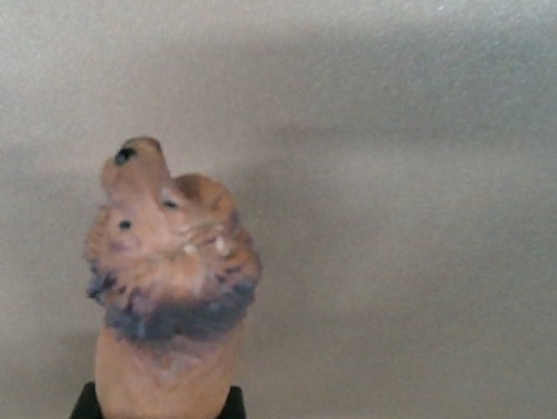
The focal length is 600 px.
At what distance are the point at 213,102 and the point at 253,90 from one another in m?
0.011

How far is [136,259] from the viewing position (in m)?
0.097

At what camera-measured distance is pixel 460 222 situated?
0.182m

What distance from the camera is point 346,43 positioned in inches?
6.45

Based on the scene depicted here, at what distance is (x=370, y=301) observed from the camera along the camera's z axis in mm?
185

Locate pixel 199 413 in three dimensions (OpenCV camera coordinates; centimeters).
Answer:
(-1.7, 4.2, 12.2)

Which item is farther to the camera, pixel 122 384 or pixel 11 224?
pixel 11 224

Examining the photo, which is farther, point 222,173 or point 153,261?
point 222,173

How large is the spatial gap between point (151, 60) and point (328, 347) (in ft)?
0.330

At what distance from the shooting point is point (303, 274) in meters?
0.180

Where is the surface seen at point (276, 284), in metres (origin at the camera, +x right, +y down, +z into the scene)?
(-0.001, 0.022, 0.180)

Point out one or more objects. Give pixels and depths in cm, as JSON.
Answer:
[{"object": "lion statue", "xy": [163, 290], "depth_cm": 9.7}]

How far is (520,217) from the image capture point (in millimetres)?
185

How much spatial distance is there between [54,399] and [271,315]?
0.074 meters

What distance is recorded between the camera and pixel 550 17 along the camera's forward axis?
0.170 metres

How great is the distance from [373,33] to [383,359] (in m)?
0.098

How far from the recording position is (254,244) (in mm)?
175

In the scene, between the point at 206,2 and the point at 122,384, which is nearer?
the point at 122,384
